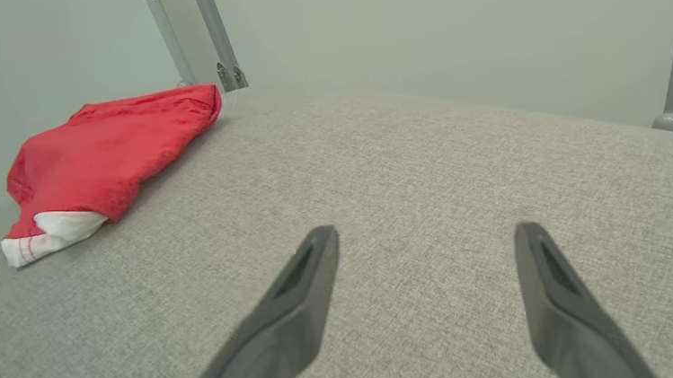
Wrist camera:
(1) What is the true 3D distance from the spot at pixel <384, 54> to the spot at pixel <320, 157>?
a: 9.5 centimeters
b: 16.8 centimeters
c: 53.5 centimeters
d: 30.0 centimeters
Solution: c: 53.5 centimeters
(2) Which has more distance from the camera: the spot at pixel <6, 129> or the spot at pixel <632, 131>?
a: the spot at pixel <632, 131>
b: the spot at pixel <6, 129>
Solution: b: the spot at pixel <6, 129>
(3) Give the depth of the spot at pixel <257, 145> relative to the camera.
a: 19.4 centimeters
b: 41.5 centimeters
Solution: b: 41.5 centimeters
(4) If I'm looking through this camera, how far away is the spot at pixel <305, 98>?
a: 107.0 centimeters
b: 51.3 centimeters
Solution: b: 51.3 centimeters
(5) Give the depth of the spot at pixel <320, 157> relative to the camera.
a: 151.1 centimeters
b: 17.8 centimeters
c: 36.3 centimeters
d: 74.0 centimeters
Solution: c: 36.3 centimeters
(6) Which of these is closer to the viewer: the spot at pixel <384, 54> or the spot at pixel <19, 245>?
a: the spot at pixel <384, 54>
b: the spot at pixel <19, 245>
Solution: b: the spot at pixel <19, 245>
